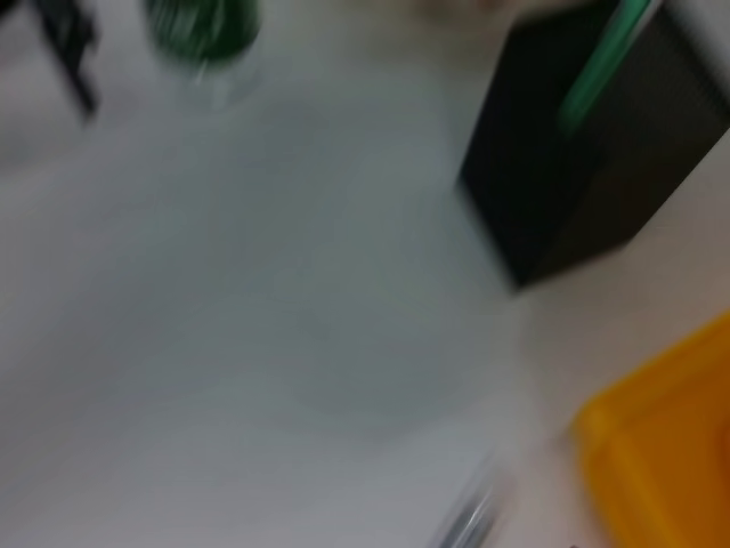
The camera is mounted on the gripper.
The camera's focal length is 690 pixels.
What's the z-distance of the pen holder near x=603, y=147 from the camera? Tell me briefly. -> The depth of the pen holder near x=603, y=147 is 26.4 cm.
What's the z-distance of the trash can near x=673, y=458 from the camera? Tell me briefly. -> The depth of the trash can near x=673, y=458 is 32.3 cm.
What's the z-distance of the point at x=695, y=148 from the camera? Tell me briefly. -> The depth of the point at x=695, y=148 is 29.1 cm.
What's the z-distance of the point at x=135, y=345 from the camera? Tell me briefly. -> The depth of the point at x=135, y=345 is 32.8 cm.
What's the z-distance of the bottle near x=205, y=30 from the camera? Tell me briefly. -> The depth of the bottle near x=205, y=30 is 34.4 cm.
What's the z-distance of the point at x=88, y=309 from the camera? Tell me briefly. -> The depth of the point at x=88, y=309 is 33.3 cm.
